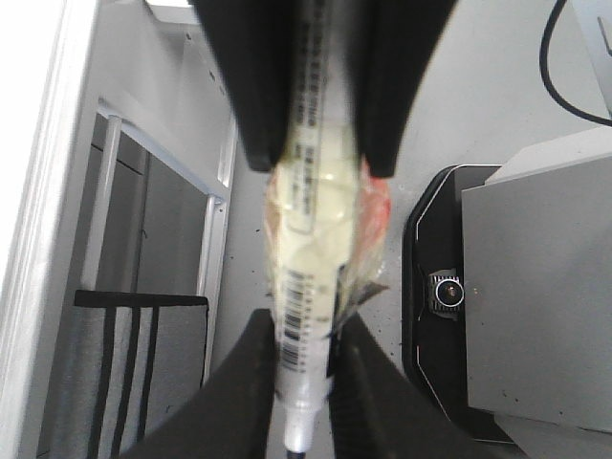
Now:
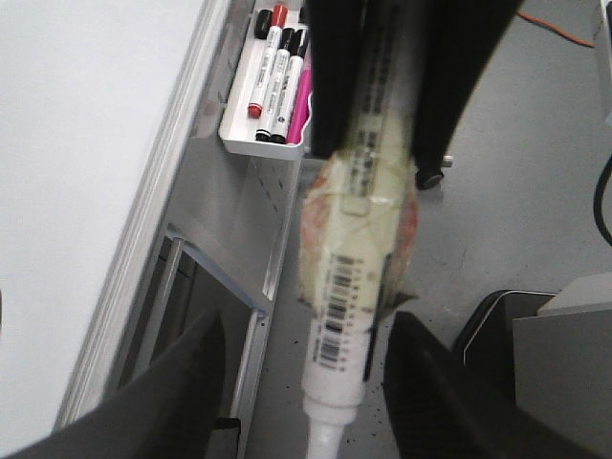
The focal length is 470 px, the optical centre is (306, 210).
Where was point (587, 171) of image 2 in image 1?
[538, 41]
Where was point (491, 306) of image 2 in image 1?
[441, 181]
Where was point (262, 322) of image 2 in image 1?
[220, 208]
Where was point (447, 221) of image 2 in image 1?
hidden
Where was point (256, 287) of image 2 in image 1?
[210, 173]
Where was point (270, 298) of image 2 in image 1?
[226, 185]
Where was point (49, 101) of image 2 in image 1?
out of view
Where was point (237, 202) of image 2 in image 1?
[178, 81]
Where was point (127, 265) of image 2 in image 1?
[54, 134]
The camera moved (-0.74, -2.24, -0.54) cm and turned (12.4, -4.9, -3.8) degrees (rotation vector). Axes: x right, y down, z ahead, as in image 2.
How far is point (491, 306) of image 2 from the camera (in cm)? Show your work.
In image 1: (441, 181)
Lens distortion: small
Without the rotation = (441, 181) rotated by (-12.4, 4.9, 3.8) degrees = (486, 295)
Shift in y = 295 − 306 = -11 px
Pixels from centre = 295 − 210 = 85 px
Depth = (focal length × move down − pixels from centre × move ahead) ÷ shift = (470 × (-2.24) − 85 × (-0.54)) ÷ (-11) = (-1052.8 − (-45.9)) ÷ (-11) = -1006.9 ÷ (-11) = 91.5 cm
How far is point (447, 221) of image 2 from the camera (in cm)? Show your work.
In image 1: hidden, so can't triangulate
Depth by eye ≈ 112.5 cm
